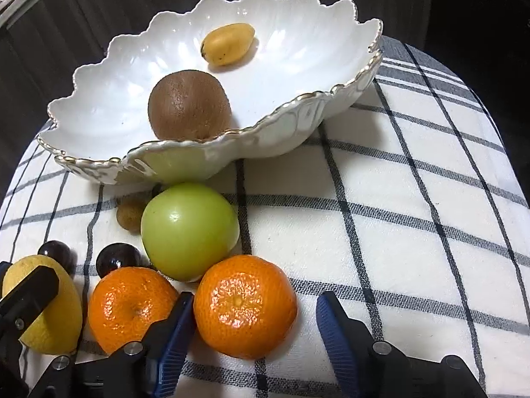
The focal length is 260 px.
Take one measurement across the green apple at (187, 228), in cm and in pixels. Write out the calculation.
Physical size ≈ 4.7 cm
Endpoints: (149, 260), (225, 198)
Size in pixels = √((225 - 149)² + (260 - 198)²) = 98 px
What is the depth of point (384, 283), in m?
0.12
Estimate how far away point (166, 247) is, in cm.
11.1
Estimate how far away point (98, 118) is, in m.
0.20
